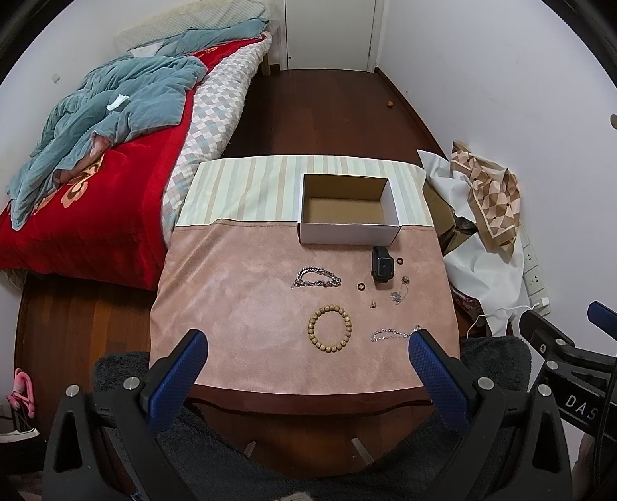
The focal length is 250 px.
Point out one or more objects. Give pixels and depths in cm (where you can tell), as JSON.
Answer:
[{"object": "watch", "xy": [381, 263], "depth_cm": 39.6}, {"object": "bed", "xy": [85, 212]}, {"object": "chains", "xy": [316, 279]}, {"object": "pink cloth", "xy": [241, 308], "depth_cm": 40.4}, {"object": "box", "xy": [347, 233], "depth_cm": 42.8}, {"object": "teal quilt", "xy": [117, 108]}]

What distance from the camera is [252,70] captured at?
3.343 feet

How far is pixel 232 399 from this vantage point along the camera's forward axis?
328 mm

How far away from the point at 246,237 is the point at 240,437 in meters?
0.68

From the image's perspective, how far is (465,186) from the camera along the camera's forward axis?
84.2 centimetres

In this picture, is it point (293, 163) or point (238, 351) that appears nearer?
point (238, 351)

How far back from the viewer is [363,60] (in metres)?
1.84

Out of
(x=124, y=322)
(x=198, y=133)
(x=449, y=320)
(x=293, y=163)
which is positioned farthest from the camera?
(x=124, y=322)

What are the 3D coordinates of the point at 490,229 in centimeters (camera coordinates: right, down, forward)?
(66.3, -8.3, 71.0)

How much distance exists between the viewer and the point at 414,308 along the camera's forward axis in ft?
1.33

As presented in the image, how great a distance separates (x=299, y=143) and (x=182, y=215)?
99.4 centimetres

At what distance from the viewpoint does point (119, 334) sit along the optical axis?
2.463ft

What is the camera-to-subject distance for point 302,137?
1.33 metres

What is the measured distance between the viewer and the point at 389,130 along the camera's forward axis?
1.41 m

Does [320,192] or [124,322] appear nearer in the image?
[320,192]

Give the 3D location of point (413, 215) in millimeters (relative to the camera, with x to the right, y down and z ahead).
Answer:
(233, -79, 506)

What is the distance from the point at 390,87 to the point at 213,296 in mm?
2195

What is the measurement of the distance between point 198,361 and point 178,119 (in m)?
0.78
